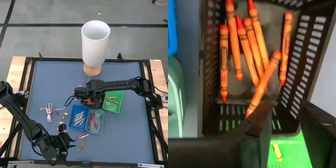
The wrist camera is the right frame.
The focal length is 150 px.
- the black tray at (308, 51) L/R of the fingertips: Right.
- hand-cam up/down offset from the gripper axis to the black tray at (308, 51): Up by 0.031 metres.
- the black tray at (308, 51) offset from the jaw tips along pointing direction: 0.069 metres.
